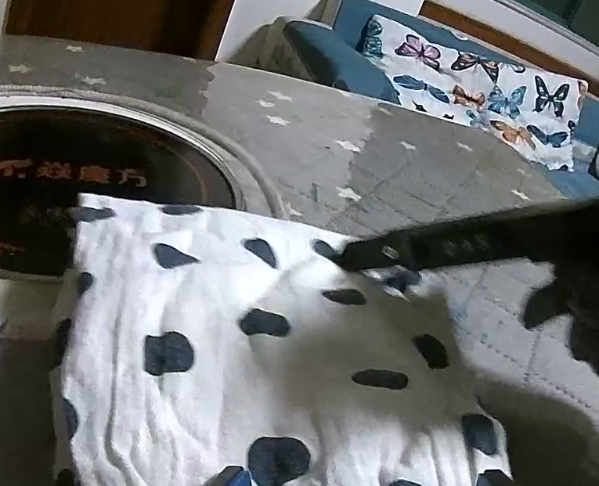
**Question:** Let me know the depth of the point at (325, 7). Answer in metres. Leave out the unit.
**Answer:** 2.23

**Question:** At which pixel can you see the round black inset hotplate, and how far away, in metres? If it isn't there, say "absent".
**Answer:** (48, 181), 0.33 meters

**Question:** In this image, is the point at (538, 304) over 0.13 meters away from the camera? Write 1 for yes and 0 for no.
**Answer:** 1

